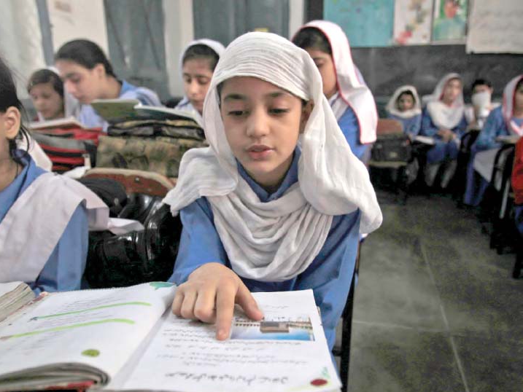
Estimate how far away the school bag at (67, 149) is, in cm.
163.3
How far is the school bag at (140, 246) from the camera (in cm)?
95.9
